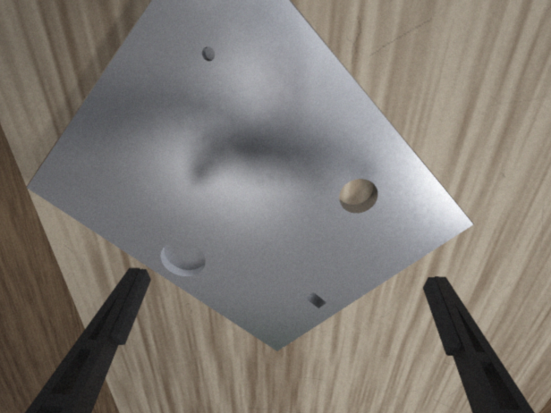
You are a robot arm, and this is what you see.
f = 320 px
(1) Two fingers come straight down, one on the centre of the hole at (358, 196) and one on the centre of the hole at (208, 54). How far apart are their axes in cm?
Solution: 8 cm
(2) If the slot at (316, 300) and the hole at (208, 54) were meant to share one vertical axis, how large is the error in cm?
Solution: 13 cm
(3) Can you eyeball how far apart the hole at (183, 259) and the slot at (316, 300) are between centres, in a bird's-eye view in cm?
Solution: 7 cm
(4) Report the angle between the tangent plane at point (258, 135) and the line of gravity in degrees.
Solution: 90 degrees
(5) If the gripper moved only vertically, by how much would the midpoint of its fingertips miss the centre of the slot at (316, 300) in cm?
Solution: 6 cm
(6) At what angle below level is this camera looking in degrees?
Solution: 61 degrees
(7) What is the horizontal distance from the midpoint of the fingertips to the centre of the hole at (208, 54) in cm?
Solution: 7 cm
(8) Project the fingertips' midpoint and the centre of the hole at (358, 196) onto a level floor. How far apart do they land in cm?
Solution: 3 cm
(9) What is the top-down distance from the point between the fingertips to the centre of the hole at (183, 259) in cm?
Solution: 6 cm
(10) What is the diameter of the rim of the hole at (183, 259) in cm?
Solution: 2 cm
